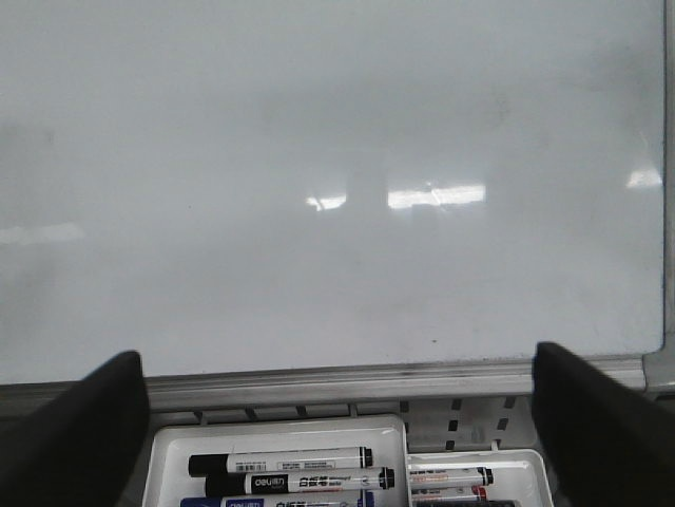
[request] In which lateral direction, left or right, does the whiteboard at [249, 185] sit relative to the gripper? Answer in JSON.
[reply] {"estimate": "left"}
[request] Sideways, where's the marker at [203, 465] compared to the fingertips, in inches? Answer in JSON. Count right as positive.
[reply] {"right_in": -4.2}
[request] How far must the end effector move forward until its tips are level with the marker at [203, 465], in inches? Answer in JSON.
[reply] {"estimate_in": 8.9}
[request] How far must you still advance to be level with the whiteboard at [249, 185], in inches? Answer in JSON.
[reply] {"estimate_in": 6.4}
